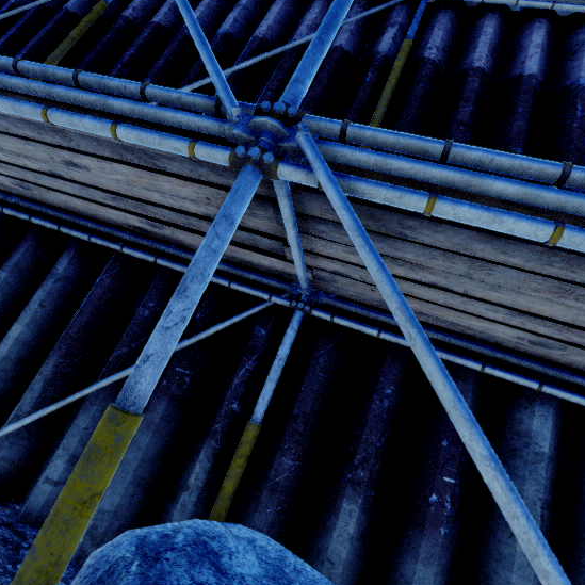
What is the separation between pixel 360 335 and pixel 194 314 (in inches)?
53.8

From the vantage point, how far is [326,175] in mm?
1050

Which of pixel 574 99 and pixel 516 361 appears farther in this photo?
pixel 574 99

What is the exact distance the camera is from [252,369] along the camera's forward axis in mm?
2559

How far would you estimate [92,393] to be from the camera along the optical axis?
2.65 metres

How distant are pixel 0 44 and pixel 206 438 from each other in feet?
19.4

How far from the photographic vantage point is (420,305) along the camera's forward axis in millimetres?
2073

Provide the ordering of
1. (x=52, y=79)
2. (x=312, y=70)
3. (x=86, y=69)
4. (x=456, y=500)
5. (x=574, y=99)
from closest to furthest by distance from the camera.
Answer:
(x=312, y=70) → (x=52, y=79) → (x=456, y=500) → (x=574, y=99) → (x=86, y=69)

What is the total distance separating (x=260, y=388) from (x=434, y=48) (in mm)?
3928

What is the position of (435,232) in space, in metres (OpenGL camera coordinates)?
(0.60, 0.25, -1.40)

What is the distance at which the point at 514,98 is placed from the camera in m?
3.26

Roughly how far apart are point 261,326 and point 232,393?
0.54 metres

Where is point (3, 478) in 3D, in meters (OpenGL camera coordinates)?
(-2.11, -1.36, -2.56)

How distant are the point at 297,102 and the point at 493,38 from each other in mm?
3766

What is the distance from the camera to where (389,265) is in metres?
1.80

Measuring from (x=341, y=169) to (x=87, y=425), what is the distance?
257 cm

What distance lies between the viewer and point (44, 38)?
15.2 feet

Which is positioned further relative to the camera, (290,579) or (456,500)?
(456,500)

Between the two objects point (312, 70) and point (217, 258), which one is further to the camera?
point (312, 70)

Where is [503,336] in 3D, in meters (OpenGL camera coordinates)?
(1.27, -0.26, -2.02)

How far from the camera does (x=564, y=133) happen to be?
3054 millimetres

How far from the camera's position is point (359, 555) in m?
2.11

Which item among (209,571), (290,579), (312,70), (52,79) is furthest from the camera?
(52,79)
